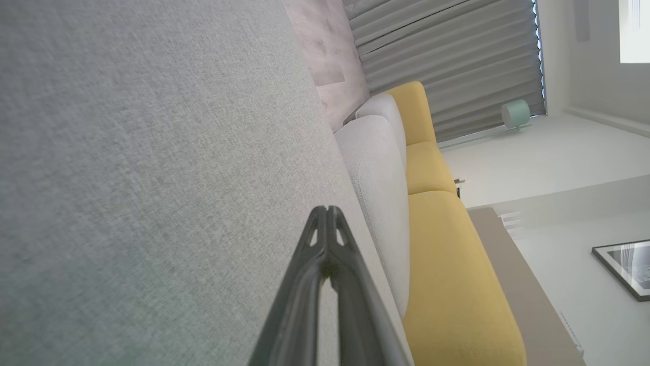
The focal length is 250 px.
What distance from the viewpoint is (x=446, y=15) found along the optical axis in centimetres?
287.3

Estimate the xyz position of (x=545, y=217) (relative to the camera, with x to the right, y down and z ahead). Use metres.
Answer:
(1.578, 0.174, 1.723)

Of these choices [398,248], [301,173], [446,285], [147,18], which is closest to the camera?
[147,18]

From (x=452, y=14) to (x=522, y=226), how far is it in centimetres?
259.7

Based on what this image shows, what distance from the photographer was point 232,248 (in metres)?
0.155

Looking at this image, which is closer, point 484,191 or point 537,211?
point 537,211

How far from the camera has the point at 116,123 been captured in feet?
0.367

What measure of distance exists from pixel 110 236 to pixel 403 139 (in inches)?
91.34

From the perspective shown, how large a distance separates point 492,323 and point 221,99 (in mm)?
965

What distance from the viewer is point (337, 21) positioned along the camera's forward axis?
2504 mm

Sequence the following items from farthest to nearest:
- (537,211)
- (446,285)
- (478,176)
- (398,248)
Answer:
1. (478,176)
2. (537,211)
3. (446,285)
4. (398,248)

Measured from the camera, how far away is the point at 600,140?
2.035 meters

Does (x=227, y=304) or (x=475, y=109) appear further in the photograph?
(x=475, y=109)

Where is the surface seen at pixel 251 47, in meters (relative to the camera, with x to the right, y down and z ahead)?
(-0.069, -0.138, 0.231)

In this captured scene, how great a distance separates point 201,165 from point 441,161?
87.59 inches

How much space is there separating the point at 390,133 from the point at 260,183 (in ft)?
4.211

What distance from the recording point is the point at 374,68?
10.862 ft

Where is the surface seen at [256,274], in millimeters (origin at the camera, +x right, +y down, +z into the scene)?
(-46, 55, 167)

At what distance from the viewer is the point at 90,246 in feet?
0.313

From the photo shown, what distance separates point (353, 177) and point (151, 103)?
21.15 inches

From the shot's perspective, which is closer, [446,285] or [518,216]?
[446,285]

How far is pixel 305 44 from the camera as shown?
4.863ft

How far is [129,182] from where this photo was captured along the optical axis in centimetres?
11.2
